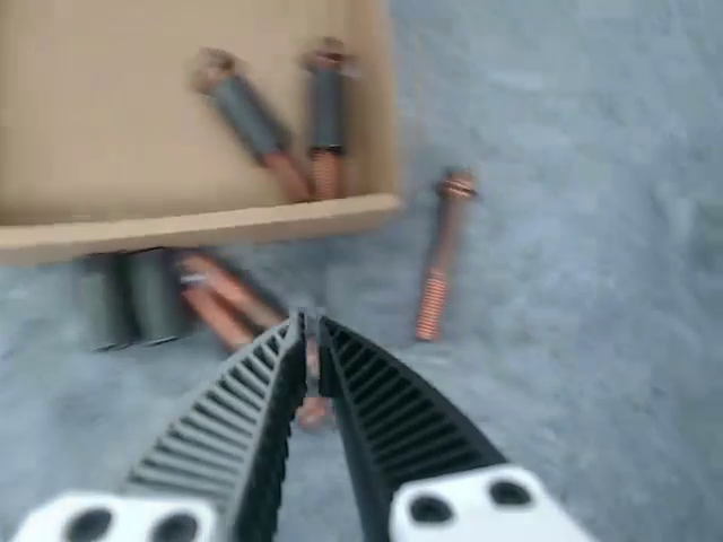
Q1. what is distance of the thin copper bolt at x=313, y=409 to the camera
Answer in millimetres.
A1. 192 mm from the camera.

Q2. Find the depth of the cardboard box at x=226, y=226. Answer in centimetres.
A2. The depth is 16.9 cm.

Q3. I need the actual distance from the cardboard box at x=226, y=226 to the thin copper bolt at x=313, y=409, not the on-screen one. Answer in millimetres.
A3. I'd say 76 mm.

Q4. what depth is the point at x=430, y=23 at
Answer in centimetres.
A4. Somewhere near 24.4 cm.

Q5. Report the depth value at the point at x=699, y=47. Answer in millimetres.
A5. 265 mm, roughly.

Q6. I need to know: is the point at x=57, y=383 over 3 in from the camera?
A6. yes

